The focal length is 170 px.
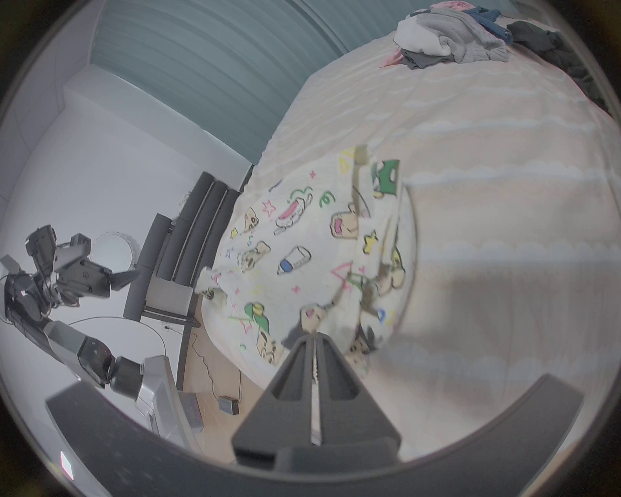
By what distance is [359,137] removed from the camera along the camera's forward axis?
225mm

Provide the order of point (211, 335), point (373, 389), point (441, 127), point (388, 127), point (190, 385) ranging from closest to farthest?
point (373, 389)
point (441, 127)
point (388, 127)
point (211, 335)
point (190, 385)

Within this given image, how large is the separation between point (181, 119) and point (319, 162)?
223.9 centimetres

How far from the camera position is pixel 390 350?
0.338 ft

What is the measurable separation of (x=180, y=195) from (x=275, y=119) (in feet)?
4.197

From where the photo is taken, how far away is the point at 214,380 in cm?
102.0

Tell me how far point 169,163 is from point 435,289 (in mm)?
2172

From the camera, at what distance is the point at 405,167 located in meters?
0.155

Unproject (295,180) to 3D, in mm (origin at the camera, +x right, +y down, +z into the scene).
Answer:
(-16, -75, 176)

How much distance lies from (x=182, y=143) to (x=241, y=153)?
28.50 inches

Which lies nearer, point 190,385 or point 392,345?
point 392,345

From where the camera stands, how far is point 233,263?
0.755ft

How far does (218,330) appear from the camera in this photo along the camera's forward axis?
26.7 centimetres

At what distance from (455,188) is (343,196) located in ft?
0.338

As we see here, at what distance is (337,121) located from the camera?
293 mm

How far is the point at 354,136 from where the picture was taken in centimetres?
23.3

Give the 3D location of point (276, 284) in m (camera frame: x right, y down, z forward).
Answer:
(-0.033, 0.035, 0.159)

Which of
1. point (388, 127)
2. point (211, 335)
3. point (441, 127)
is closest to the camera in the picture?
point (441, 127)

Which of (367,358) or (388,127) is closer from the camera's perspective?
(367,358)

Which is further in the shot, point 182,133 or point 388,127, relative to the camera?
point 182,133

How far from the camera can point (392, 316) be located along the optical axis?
0.102m

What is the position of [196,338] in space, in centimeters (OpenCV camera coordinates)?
(-122.4, 96.0, 144.7)

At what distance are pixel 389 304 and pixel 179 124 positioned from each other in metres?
2.321
